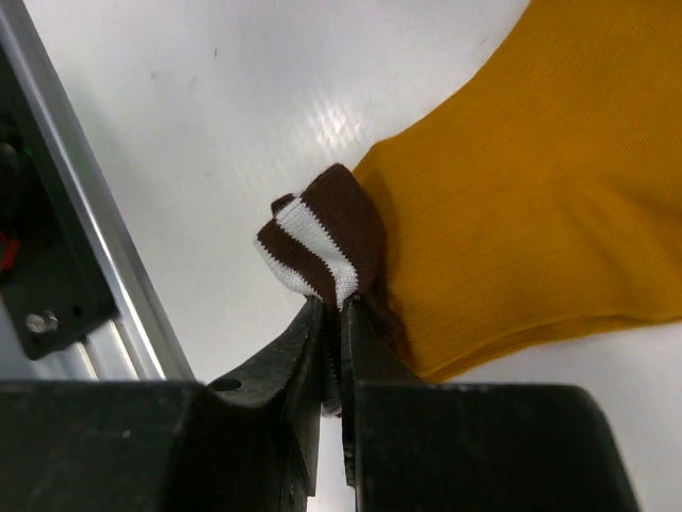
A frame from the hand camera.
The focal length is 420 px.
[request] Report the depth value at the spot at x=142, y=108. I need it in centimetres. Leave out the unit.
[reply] 20
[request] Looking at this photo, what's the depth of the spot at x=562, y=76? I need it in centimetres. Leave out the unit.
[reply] 13
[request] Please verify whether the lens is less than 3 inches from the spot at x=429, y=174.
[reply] No
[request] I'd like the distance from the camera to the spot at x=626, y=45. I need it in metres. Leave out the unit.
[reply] 0.13
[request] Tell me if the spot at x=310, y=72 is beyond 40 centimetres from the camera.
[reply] No
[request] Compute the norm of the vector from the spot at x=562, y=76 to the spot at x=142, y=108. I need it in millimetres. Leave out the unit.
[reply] 181
